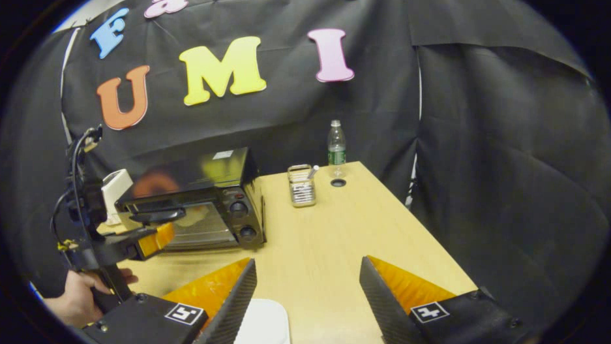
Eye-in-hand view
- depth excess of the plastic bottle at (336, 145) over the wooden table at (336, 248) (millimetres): 284
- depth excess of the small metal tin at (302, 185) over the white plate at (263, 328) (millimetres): 347
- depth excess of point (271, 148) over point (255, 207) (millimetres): 456
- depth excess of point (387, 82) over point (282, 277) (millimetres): 528
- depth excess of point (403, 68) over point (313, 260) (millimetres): 479
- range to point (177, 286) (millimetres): 327
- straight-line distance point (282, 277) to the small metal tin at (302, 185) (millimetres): 303
